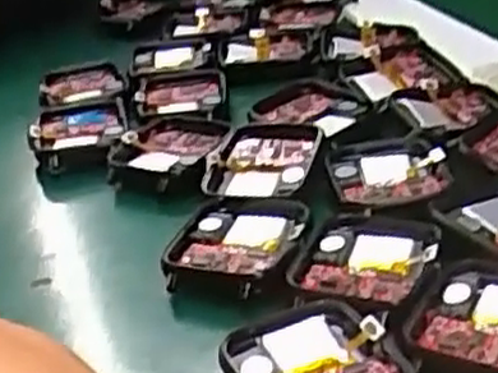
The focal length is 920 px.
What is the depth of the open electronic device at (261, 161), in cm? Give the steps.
Edges: (207, 160), (315, 160)
Physical size ≈ 3.7 cm
Size in the image = 315 - 207 = 108 px
Distance = focal length * physical size / size in the image = 920 * 3.7 / 108 = 31.5 cm
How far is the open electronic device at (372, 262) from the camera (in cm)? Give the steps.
Edges: (299, 253), (433, 270)
Physical size ≈ 3.8 cm
Size in the image = sqrt((433 - 299)^2 + (270 - 253)^2) = 135 px
Distance = focal length * physical size / size in the image = 920 * 3.8 / 135 = 25.9 cm
